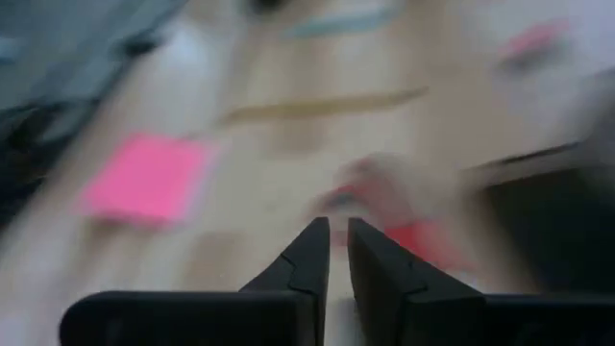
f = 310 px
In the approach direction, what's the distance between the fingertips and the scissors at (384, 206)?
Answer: 4.4 in
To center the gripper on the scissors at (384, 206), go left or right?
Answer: right
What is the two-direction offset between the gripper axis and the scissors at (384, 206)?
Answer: right: 1.8 in, down: 1.8 in
